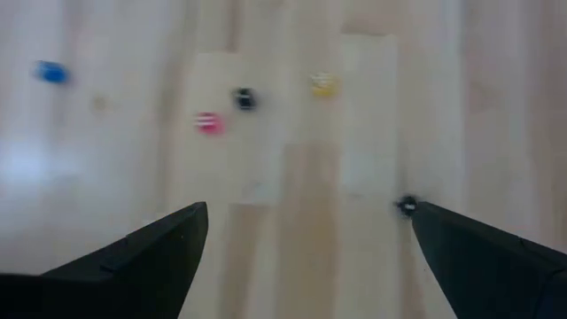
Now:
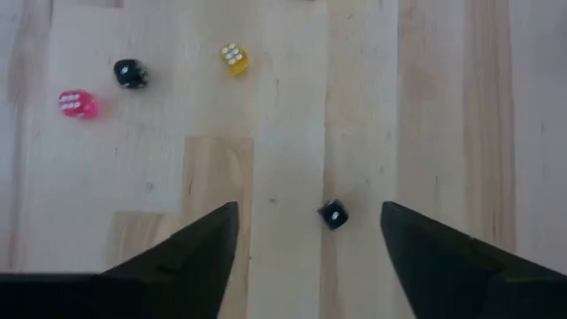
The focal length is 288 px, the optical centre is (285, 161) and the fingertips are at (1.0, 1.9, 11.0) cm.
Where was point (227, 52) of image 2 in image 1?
[316, 80]
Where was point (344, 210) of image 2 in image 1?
[416, 202]
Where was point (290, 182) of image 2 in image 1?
[369, 180]
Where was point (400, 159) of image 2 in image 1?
[465, 160]
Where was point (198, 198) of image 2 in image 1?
[294, 194]
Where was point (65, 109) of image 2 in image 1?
[196, 127]
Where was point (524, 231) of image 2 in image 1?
out of view
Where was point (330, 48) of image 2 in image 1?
[400, 71]
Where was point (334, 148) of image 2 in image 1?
[405, 152]
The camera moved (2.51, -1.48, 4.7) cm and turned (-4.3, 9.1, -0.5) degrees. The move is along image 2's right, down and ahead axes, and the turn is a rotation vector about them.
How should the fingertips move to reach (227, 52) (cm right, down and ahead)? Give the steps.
In image 1: (316, 80)
Lens distortion: small
Without the rotation = (316, 80) rotated by (4.3, -9.1, 0.5) degrees = (271, 57)
Disparity in x = 271 − 227 = 44 px
Pixels from centre = 271 − 285 = -14 px
Depth = (focal length × move right − pixels from centre × move ahead) ÷ disparity = (288 × 2.51 − (-14) × 4.7) ÷ 44 = (722.88 − (-65.8)) ÷ 44 = 788.68 ÷ 44 = 17.9 cm
Right of the camera = (x − centre x) × depth ÷ focal length = (227 − 285) × 17.9 ÷ 288 = -3.6 cm
Down from the camera = (y − centre y) × depth ÷ focal length = (52 − 161) × 17.9 ÷ 288 = -6.8 cm
Offset = (right, down, depth) − fingertips = (-3.6, -6.8, 17.9) − (1.0, 1.9, 11.0) = (-4.6, -8.7, 6.9) cm
Would closing now pinch that exact spot? no
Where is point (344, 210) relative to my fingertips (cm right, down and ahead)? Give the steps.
In image 1: (416, 202)
Lens distortion: small
Without the rotation = (416, 202) rotated by (4.3, -9.1, 0.5) degrees = (363, 179)
Disparity in y = 179 − 210 = -31 px
Pixels from centre = 179 − 161 = 18 px
Depth = (focal length × move down − pixels from centre × move ahead) ÷ disparity = (288 × (-1.48) − 18 × 4.7) ÷ (-31) = (-426.24 − 84.6) ÷ (-31) = -510.84 ÷ (-31) = 16.5 cm
Right of the camera = (x − centre x) × depth ÷ focal length = (344 − 285) × 16.5 ÷ 288 = 3.4 cm
Down from the camera = (y − centre y) × depth ÷ focal length = (210 − 161) × 16.5 ÷ 288 = 2.8 cm
Offset = (right, down, depth) − fingertips = (3.4, 2.8, 16.5) − (1.0, 1.9, 11.0) = (2.4, 0.9, 5.5) cm
Would closing now pinch that exact spot? no
